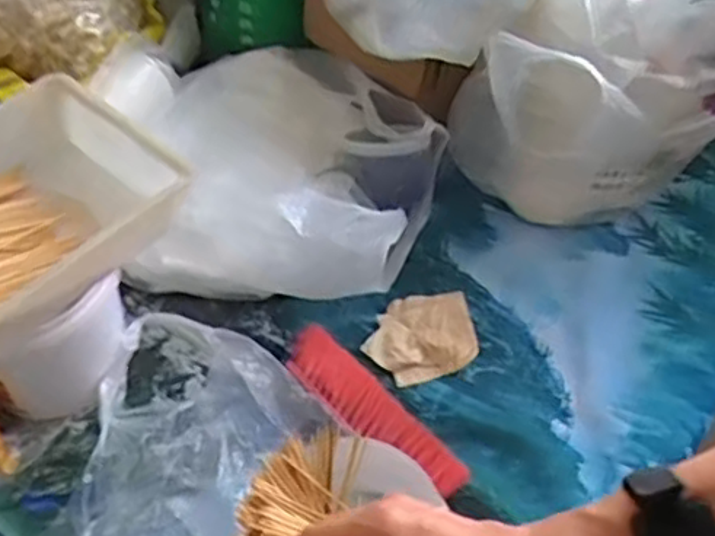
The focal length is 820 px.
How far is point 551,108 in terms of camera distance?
1.045 m

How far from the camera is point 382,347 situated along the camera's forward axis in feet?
3.320

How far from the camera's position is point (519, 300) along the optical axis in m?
1.081

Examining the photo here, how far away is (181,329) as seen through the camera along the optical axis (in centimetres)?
99.3

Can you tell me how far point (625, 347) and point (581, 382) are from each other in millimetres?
95

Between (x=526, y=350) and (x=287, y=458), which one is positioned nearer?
(x=287, y=458)

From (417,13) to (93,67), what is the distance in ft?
1.422

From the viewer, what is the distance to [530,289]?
3.584ft

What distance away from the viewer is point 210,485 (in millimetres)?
882

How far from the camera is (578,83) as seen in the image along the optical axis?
0.917m

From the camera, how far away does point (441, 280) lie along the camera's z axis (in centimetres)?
110.5

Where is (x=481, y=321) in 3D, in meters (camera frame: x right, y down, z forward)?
(0.159, 0.068, 1.062)

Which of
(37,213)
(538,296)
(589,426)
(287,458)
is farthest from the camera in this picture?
(538,296)

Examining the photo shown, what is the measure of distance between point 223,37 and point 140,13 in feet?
0.411

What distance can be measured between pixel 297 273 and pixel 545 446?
14.06 inches

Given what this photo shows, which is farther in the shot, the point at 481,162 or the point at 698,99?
the point at 481,162

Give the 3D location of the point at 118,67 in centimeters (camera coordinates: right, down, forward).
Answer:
(-30.8, -25.8, 105.2)

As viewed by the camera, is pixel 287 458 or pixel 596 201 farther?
pixel 596 201

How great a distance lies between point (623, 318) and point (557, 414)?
0.614 ft

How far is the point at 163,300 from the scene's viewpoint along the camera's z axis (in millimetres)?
1035

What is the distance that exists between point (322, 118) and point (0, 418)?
577mm

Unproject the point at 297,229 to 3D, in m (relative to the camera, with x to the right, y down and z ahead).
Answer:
(-0.070, -0.045, 0.964)

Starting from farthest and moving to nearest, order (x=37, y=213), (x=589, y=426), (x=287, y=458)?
(x=589, y=426) → (x=37, y=213) → (x=287, y=458)
